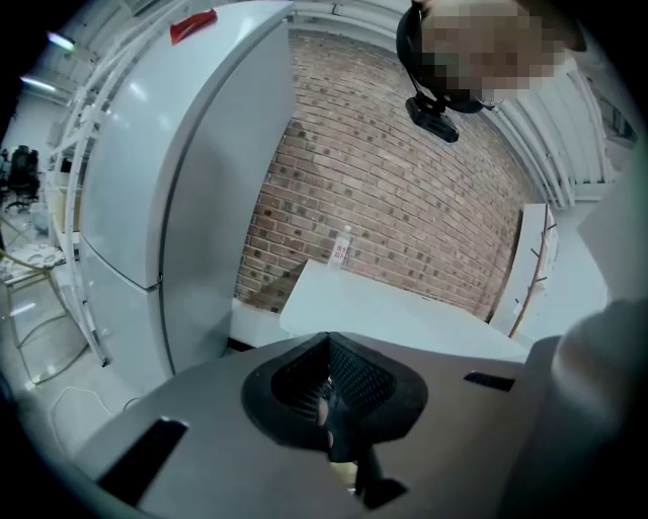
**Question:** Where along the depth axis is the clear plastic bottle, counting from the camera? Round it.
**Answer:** 0.70 m

